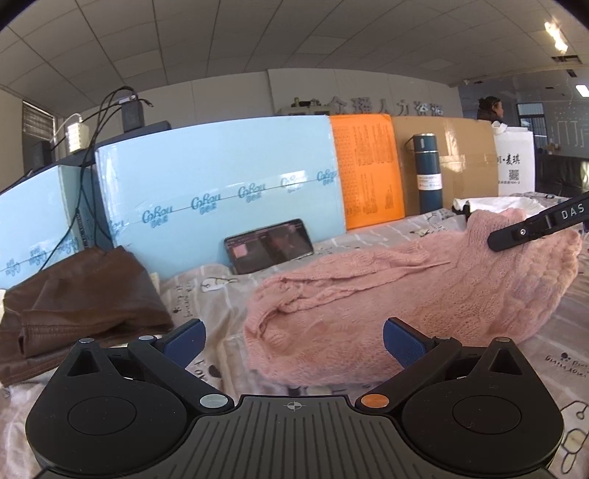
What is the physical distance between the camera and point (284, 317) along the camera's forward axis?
0.286 meters

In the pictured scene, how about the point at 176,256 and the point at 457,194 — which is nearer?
the point at 176,256

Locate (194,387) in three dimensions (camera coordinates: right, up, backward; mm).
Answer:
(-28, -37, -66)

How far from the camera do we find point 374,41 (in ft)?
9.569

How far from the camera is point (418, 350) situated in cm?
9.8

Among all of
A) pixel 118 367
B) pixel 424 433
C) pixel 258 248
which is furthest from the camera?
pixel 258 248

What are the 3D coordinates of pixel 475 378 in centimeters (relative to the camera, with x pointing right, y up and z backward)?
(5.2, -3.6, -6.1)

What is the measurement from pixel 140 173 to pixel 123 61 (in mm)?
3280

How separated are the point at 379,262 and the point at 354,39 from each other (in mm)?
3966

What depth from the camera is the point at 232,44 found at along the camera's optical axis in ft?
8.624

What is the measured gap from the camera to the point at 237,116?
383.3 cm

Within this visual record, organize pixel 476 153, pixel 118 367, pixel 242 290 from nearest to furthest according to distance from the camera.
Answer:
pixel 118 367, pixel 242 290, pixel 476 153

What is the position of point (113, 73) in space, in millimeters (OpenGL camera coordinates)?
(-2298, 2265, -2327)

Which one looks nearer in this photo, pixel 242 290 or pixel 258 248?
pixel 242 290

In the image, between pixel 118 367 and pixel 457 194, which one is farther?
pixel 457 194

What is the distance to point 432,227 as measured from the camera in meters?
0.492

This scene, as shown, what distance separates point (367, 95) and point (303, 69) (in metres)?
1.276

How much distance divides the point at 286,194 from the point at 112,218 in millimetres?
330

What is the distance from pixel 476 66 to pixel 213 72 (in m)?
4.682

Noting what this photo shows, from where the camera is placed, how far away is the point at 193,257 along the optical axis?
460 mm

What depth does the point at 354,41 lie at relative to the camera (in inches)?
115.53

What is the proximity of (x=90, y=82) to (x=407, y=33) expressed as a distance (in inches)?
165.90

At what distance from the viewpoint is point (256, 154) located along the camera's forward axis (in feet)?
1.609
